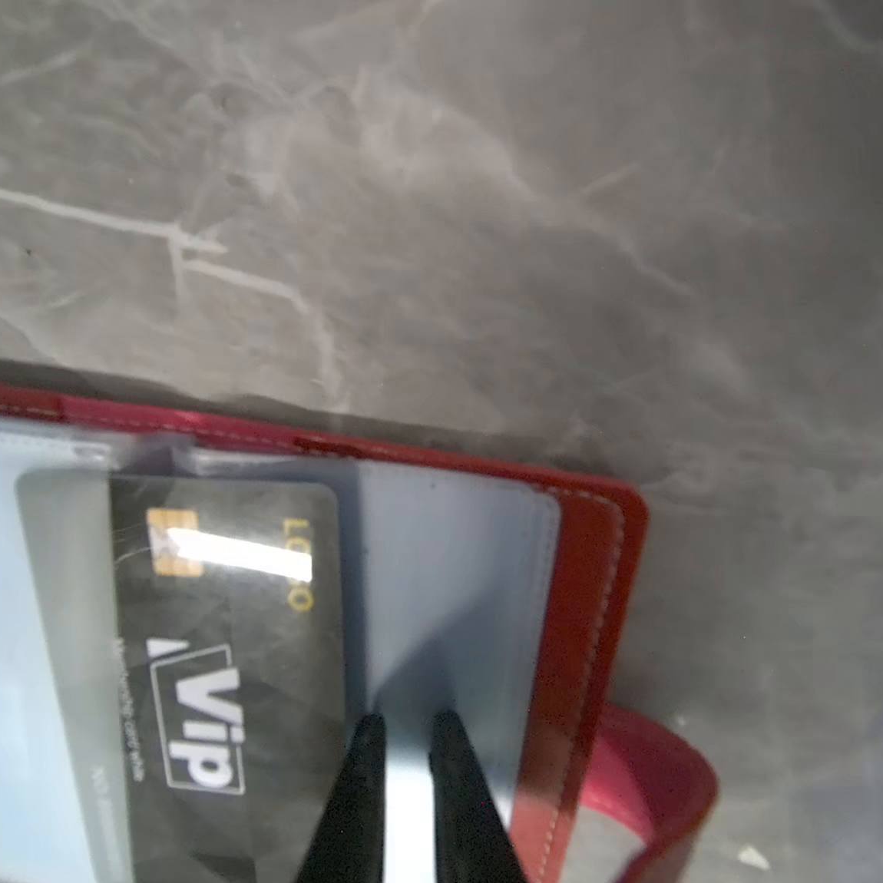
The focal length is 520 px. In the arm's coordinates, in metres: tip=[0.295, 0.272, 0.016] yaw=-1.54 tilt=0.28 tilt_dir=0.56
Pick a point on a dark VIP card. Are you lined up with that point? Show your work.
Dark VIP card: at (225, 548)
Where the gripper would land: (396, 739)
Gap right in the image ≈ -0.029 m
Gap up in the image ≈ 0.036 m
Image right, in the arm's axes = (cos(yaw), sin(yaw)) = (cos(-1.54), sin(-1.54)) = (0.031, -1.000)
Image up, in the arm's axes = (-sin(yaw), cos(yaw)) = (1.000, 0.031)
Move = gap right × image right + gap up × image up = -0.029 × (0.031, -1.000) + 0.036 × (1.000, 0.031) = (0.035, 0.030) m
Goal = tip + move = (0.295, 0.272) + (0.035, 0.030) = (0.330, 0.302) m
Length of the move = √(0.035² + 0.030²) = 0.046 m
Lined up (within 0.02 m)? 0.046 ≥ 0.02, so no
